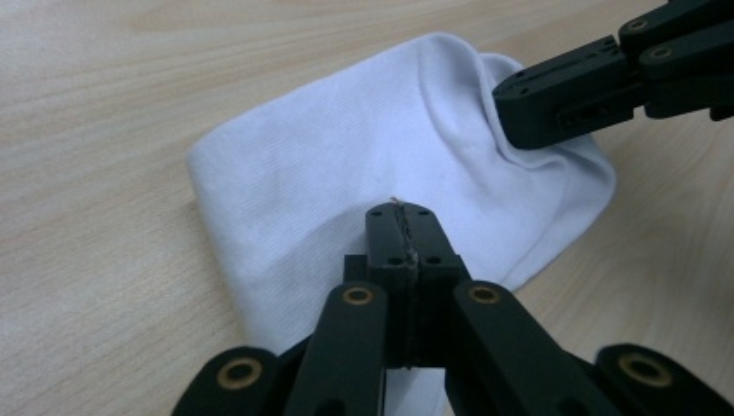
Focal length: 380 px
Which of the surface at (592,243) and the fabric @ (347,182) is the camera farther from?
The surface at (592,243) is the farther one.
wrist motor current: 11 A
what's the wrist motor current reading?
The wrist motor current is 11 A.
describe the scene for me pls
A folded white cloth is lying on a light wood-grain surface. A black gripper reaches in from the bottom of the view with its fingers together, and a second black gripper is at the cloth's right side.
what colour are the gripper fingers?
black
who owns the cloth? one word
Unknown
